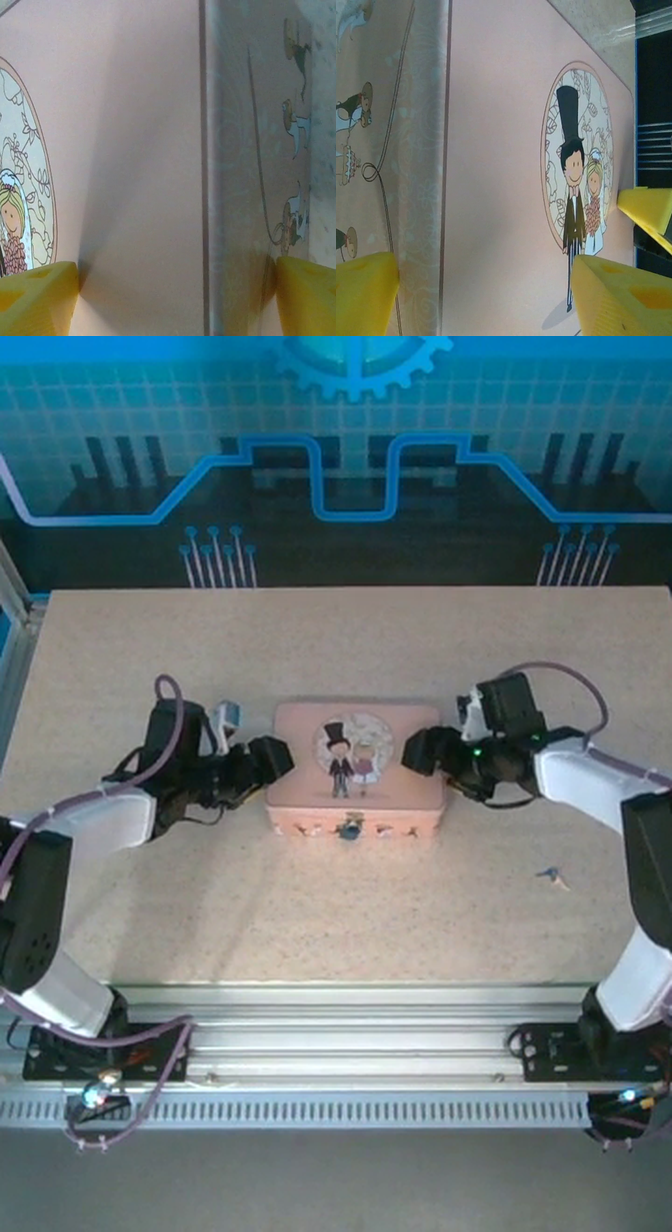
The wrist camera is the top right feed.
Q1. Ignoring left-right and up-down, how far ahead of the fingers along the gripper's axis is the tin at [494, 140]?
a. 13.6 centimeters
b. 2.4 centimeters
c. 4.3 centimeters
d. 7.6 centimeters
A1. b

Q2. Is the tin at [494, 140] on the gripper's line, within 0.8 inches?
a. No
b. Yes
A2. a

